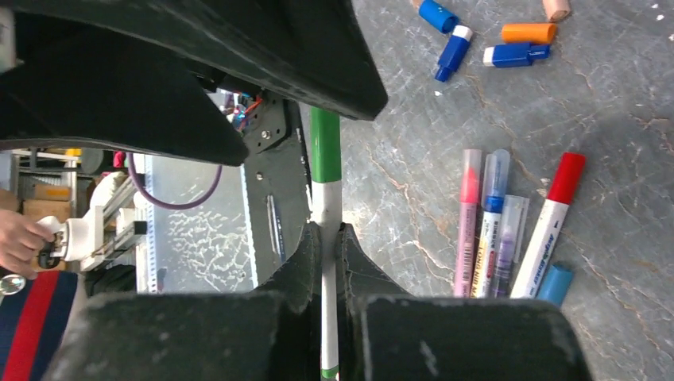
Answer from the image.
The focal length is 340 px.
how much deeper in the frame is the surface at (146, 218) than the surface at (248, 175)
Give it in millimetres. Approx. 262 millimeters.
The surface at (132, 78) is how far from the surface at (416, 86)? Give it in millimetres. Approx. 218 millimeters.
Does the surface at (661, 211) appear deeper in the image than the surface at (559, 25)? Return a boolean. False
